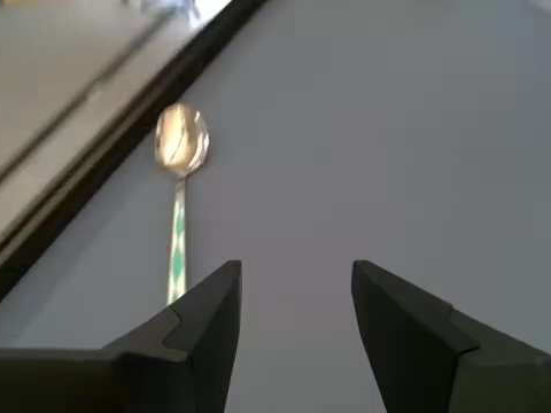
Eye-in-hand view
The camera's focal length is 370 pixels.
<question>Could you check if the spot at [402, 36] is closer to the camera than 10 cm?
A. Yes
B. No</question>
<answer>B</answer>
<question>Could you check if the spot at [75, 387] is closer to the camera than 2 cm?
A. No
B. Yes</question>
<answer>A</answer>
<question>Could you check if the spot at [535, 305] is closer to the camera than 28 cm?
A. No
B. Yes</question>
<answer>B</answer>
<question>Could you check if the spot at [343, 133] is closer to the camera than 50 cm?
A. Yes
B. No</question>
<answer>A</answer>
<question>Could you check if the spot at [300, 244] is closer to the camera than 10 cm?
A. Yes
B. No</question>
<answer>B</answer>
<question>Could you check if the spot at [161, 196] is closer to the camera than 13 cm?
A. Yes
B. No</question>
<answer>B</answer>
